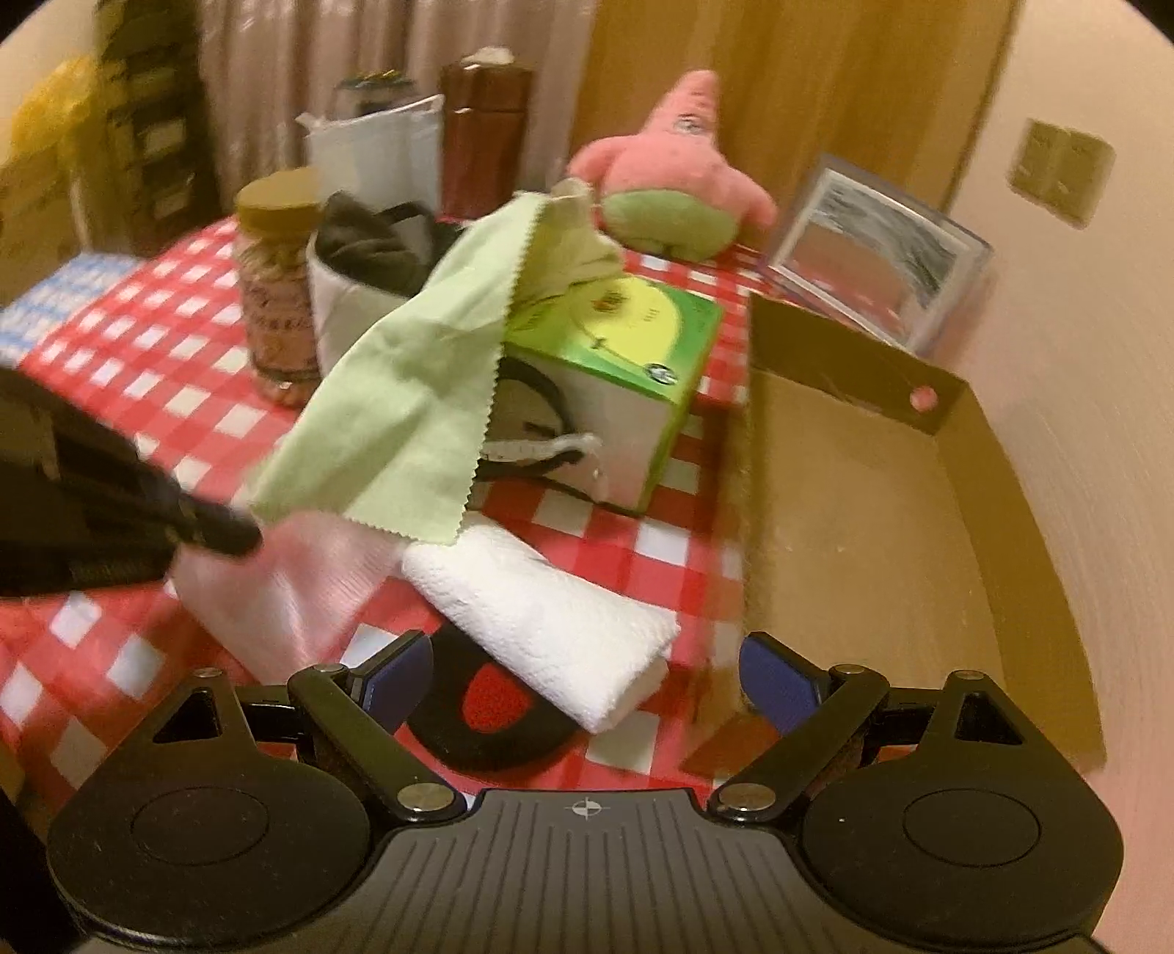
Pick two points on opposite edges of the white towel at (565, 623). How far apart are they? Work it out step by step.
Actual size ~ 10.1 cm
Edges: (456, 540), (655, 691)
Size in the image = sqrt((655 - 456)**2 + (691 - 540)**2) = 250 px
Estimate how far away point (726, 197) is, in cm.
52.5
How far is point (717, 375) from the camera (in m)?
0.41
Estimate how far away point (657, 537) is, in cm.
29.2
